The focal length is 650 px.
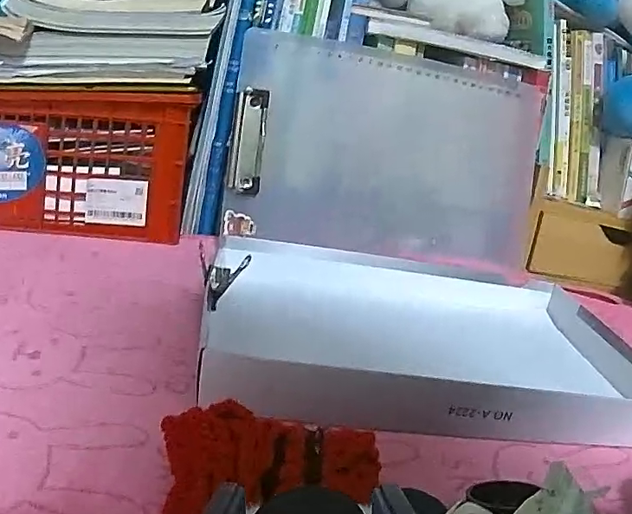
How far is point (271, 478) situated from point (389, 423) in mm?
125

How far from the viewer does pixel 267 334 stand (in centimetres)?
41.9

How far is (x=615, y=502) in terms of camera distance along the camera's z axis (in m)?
0.295

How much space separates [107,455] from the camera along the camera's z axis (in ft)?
0.891

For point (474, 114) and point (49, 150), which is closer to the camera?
point (49, 150)

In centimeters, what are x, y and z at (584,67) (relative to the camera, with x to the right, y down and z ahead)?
(32.5, -24.0, 72.2)

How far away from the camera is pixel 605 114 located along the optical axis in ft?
2.353

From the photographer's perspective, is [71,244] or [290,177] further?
[290,177]

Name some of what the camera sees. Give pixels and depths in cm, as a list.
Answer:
- open silver-white box [402, 352]: 43.4 cm
- red crate [12, 162]: 57.1 cm

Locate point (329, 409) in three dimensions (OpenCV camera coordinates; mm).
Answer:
(7, 78, 326)

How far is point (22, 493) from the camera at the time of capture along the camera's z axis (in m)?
0.233

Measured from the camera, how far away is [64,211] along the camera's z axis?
590mm

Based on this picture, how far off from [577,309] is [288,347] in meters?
0.261

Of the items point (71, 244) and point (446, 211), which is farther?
point (446, 211)

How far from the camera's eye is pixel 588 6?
68.8cm

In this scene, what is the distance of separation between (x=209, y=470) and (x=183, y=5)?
18.23 inches

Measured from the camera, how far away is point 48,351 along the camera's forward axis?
0.355m

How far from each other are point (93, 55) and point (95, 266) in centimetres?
19.7
